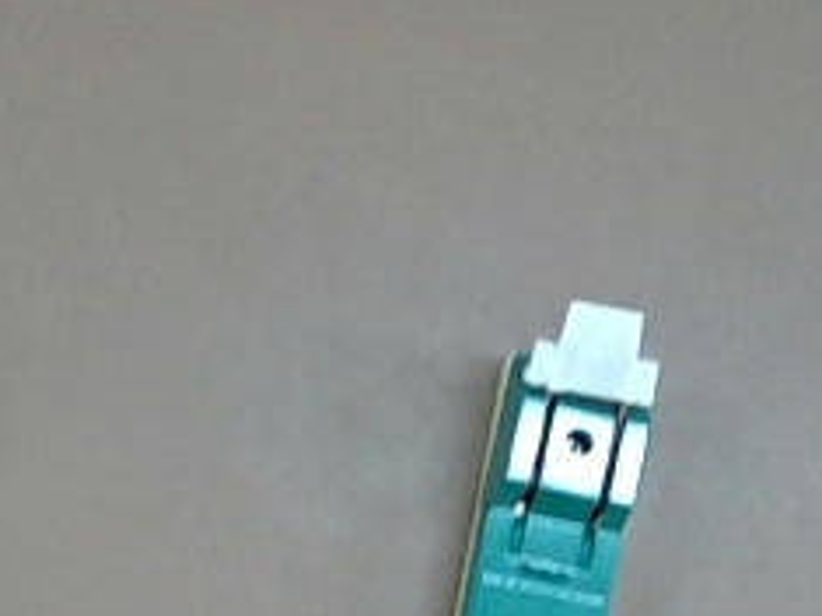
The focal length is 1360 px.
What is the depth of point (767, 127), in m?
0.469
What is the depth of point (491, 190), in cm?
46.5
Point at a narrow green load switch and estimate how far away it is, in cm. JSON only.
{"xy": [561, 477], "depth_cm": 40.3}
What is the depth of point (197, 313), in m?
0.457
